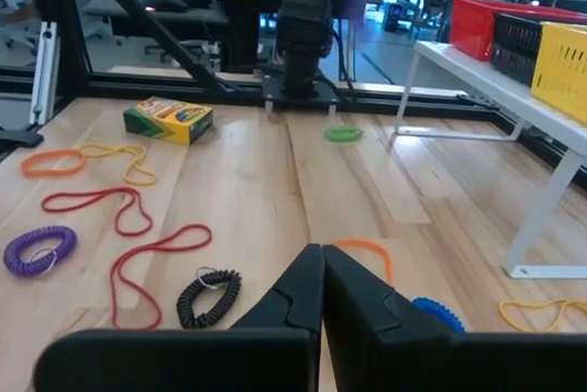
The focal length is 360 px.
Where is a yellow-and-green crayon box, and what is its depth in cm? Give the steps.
Position in the image: (175, 121)
Edges: (125, 111), (210, 128)
Size in pixels = √((210 - 125)² + (128 - 111)²) = 87 px
True size ≈ 11.2 cm
Distance = focal length × true size / size in pixels = 360 × 11.2 / 87 = 46.3 cm
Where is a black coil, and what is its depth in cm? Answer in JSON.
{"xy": [221, 276], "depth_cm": 27.5}
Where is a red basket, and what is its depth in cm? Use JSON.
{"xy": [467, 39], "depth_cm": 43.9}
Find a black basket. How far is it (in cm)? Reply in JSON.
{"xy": [517, 30], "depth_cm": 35.5}
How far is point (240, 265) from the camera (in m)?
0.30
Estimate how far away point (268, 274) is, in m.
0.29
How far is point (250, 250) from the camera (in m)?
0.32
